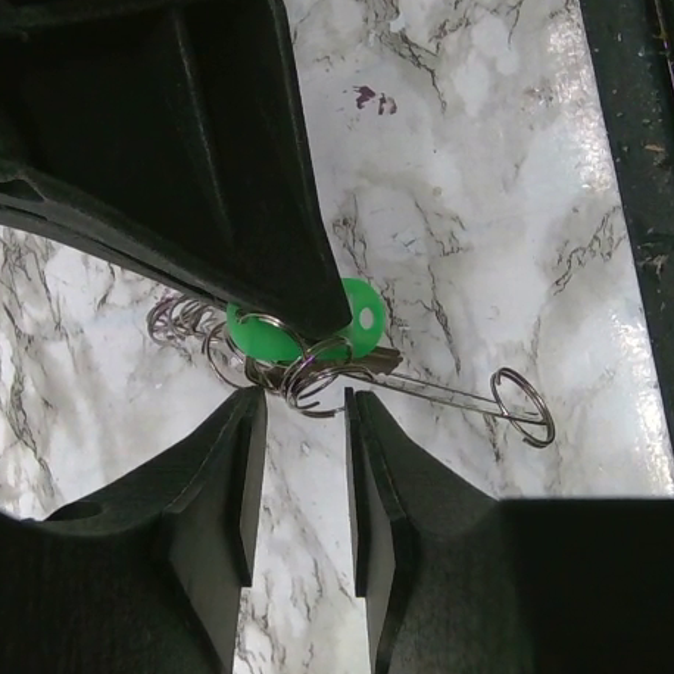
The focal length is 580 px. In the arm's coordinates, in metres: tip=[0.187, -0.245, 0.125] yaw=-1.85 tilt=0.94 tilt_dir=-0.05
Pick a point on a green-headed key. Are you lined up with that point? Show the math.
Green-headed key: at (280, 336)
Spot straight below the gripper: (308, 404)
Offset right in the picture: about -0.004 m
Offset up in the picture: about 0.018 m
Picture right, in the arm's axes = (cos(yaw), sin(yaw)) = (cos(-1.85), sin(-1.85)) = (-0.276, -0.961)
Picture up, in the arm's axes = (-sin(yaw), cos(yaw)) = (0.961, -0.276)
Move = offset right * picture right + offset up * picture up = -0.004 * (-0.276, -0.961) + 0.018 * (0.961, -0.276) = (0.018, -0.001) m
Target = tip + move = (0.187, -0.245) + (0.018, -0.001) = (0.205, -0.246) m
Distance to move = sqrt(0.018^2 + (-0.001)^2) = 0.018 m
Lined up (within 0.02 m)? 0.018 < 0.02, so yes
